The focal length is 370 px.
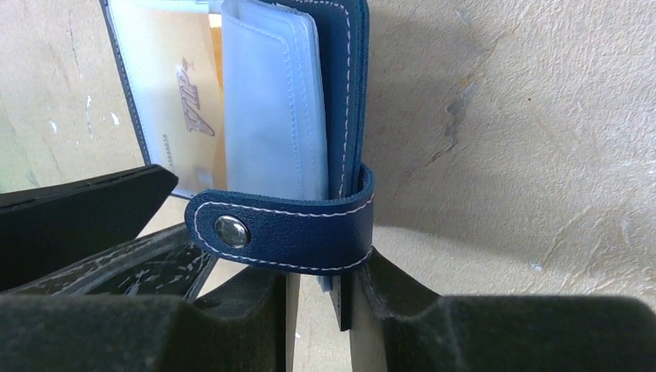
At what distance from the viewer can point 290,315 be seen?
4.37 inches

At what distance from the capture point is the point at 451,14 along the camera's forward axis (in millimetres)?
111

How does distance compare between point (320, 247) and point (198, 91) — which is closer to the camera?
point (320, 247)

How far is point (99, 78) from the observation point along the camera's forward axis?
0.202 m

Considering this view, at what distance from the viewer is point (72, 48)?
201 millimetres

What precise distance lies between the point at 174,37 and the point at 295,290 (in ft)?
0.401

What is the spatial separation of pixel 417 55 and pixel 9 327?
11.9 cm

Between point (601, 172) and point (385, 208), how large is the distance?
2.89 inches

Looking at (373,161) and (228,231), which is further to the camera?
(373,161)

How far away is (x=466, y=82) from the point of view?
0.117 meters

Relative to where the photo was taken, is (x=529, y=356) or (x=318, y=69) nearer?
(x=529, y=356)

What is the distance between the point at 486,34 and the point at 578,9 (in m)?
0.023

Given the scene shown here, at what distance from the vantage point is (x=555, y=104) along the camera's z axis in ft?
0.357

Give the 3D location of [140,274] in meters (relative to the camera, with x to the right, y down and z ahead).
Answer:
(-0.058, 0.027, 0.113)

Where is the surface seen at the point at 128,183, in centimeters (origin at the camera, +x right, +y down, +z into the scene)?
(-8.7, -0.1, 15.9)

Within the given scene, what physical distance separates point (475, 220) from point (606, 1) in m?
0.075

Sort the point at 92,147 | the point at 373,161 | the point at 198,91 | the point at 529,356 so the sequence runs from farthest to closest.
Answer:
the point at 92,147 → the point at 198,91 → the point at 373,161 → the point at 529,356

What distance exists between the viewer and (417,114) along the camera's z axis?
12.9cm

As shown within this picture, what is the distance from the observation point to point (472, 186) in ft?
0.430

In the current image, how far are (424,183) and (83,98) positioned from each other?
0.668ft

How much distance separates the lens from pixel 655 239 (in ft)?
0.367

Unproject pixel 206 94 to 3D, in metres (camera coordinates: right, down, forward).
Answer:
(-0.055, -0.042, 0.169)

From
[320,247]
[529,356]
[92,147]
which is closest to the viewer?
[529,356]
